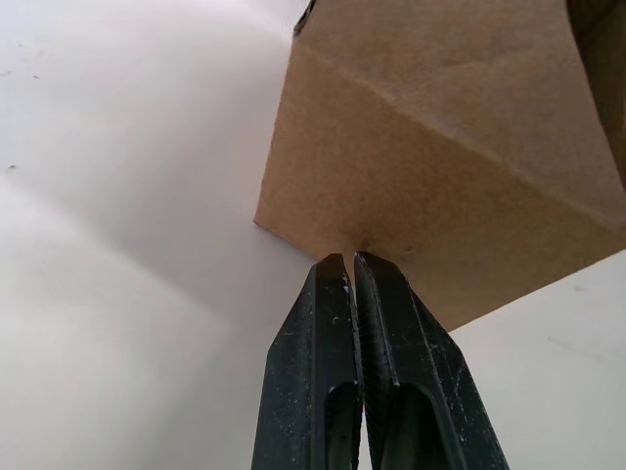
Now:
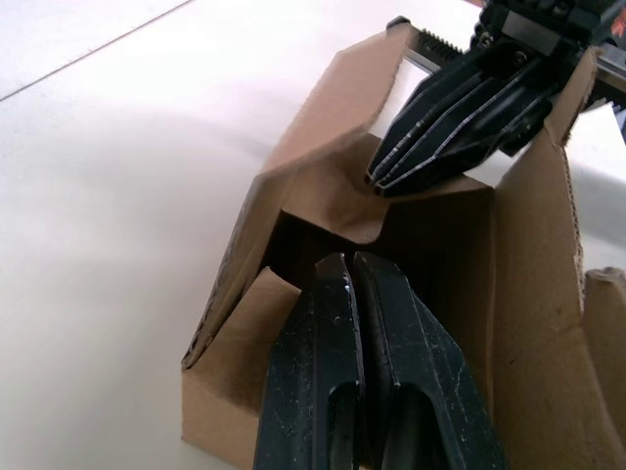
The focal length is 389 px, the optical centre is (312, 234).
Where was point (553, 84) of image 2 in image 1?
out of view
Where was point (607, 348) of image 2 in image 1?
out of view
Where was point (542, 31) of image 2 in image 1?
out of view
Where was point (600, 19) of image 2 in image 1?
out of view
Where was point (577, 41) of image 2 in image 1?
out of view
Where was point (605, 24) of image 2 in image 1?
out of view
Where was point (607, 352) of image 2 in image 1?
out of view
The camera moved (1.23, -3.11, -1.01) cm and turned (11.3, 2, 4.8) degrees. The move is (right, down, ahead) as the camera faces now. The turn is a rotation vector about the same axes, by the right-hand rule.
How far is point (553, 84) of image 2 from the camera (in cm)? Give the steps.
In image 1: out of view, so can't triangulate
Depth: about 12.5 cm
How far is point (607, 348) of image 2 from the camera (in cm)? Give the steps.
In image 1: out of view, so can't triangulate
Depth: about 6.2 cm
